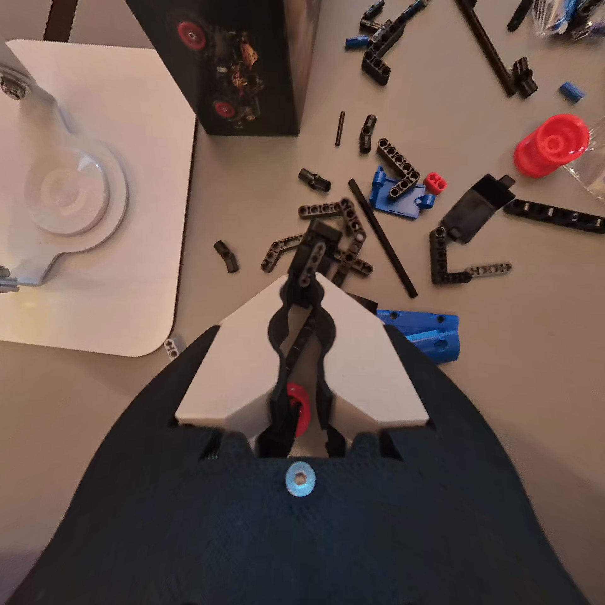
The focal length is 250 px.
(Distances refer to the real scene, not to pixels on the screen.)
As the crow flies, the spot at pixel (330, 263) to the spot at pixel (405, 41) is 17.1 centimetres.
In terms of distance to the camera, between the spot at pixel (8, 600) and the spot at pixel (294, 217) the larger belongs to the spot at pixel (294, 217).
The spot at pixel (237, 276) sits 18.9 centimetres from the camera.
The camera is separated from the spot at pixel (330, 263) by 17.6 centimetres.
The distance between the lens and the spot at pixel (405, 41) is 18.4 centimetres.
